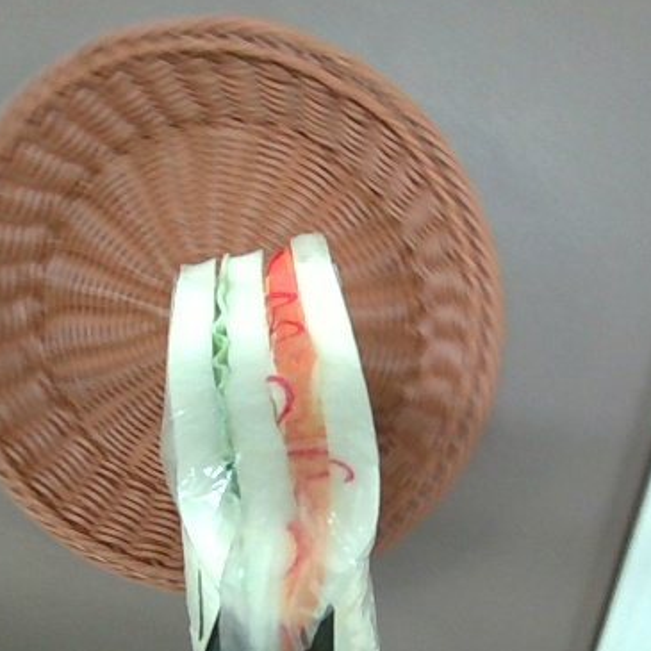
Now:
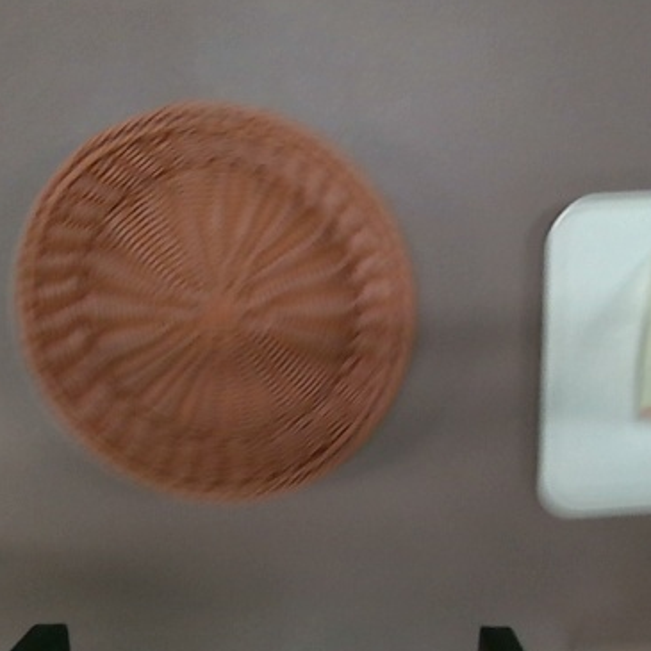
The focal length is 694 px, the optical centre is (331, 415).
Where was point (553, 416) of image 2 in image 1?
[635, 583]
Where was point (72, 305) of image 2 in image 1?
[24, 263]
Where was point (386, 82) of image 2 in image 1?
[530, 80]
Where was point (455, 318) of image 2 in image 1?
[539, 418]
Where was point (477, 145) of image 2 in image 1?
[629, 195]
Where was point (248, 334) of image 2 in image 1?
hidden
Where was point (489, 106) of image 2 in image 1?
out of view
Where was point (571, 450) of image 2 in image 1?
[647, 634]
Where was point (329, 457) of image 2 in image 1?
hidden
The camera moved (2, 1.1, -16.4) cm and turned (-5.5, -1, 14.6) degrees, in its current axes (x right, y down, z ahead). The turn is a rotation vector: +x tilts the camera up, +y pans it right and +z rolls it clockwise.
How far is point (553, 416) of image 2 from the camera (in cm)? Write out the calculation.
Same point in image 1: (635, 583)
Lens distortion: small
Without the rotation = (635, 583) rotated by (5.5, 1, -14.6) degrees = (669, 433)
Disparity in x = 669 - 553 = 116 px
Pixels from centre = 669 - 331 = 338 px
Depth = (focal length * move right - pixels from centre * move ahead) / disparity = (694 * 2 - 338 * (-16.4)) / 116 = (1388 - (-5543.2)) / 116 = 6931.2 / 116 = 59.8 cm
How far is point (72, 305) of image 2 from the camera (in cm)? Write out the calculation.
Same point in image 1: (24, 263)
Lens distortion: small
Without the rotation = (24, 263) rotated by (5.5, 1, -14.6) degrees = (-5, 277)
Disparity in x = -5 - 72 = -77 px
Pixels from centre = -5 - 331 = -336 px
Depth = (focal length * move right - pixels from centre * move ahead) / disparity = (694 * 2 - (-336) * (-16.4)) / (-77) = (1388 - 5510.4) / (-77) = -4122.4 / (-77) = 53.5 cm
